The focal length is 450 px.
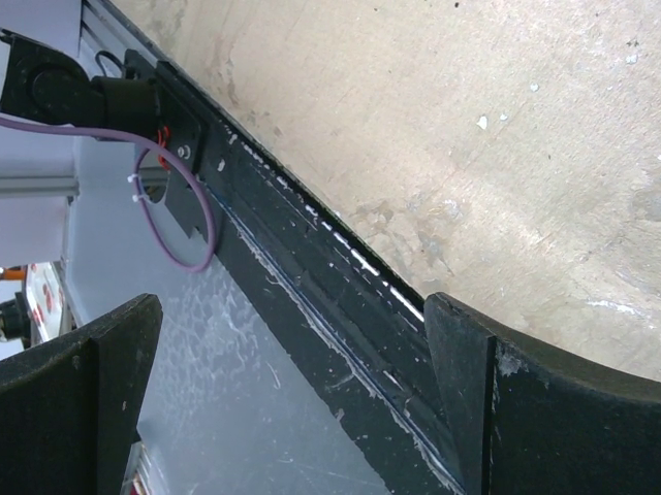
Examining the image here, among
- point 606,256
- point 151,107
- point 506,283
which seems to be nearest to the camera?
point 606,256

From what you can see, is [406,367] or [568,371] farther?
[406,367]

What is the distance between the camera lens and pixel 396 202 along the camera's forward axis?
265mm

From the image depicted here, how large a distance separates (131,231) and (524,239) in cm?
49.6

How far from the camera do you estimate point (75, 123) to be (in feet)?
1.25

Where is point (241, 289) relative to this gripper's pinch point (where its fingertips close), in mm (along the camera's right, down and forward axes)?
(-66, 19, 238)

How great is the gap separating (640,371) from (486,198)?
0.10 meters

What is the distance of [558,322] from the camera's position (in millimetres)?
208

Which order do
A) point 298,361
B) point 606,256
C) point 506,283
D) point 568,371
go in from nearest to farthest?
point 568,371 → point 606,256 → point 506,283 → point 298,361

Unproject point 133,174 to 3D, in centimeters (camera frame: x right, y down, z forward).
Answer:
(-23.5, -8.7, 51.5)

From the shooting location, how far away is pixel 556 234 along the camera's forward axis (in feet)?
0.67

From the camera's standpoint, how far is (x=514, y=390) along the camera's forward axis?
0.298ft

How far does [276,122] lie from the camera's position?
1.100 feet

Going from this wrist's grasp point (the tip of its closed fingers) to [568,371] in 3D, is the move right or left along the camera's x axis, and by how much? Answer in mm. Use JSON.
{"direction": "right", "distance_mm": 56}

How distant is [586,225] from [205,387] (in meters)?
0.39

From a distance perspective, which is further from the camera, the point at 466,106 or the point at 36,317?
the point at 36,317

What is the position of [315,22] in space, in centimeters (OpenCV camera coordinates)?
(-1.0, -14.8, 29.4)

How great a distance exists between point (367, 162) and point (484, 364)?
0.19m

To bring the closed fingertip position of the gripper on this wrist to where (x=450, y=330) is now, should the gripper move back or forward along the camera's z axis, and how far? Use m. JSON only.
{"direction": "back", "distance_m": 0.021}

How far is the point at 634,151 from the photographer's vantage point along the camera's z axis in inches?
7.08

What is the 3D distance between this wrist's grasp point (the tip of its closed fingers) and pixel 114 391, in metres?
0.06

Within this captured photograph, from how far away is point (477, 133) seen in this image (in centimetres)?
22.4

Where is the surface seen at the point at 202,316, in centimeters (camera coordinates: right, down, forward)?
(-13.0, 7.0, 44.4)

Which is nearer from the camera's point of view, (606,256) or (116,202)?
(606,256)

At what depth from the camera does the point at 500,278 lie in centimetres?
22.5

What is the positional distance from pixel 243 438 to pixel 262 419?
4.8 centimetres

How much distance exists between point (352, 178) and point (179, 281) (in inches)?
10.72
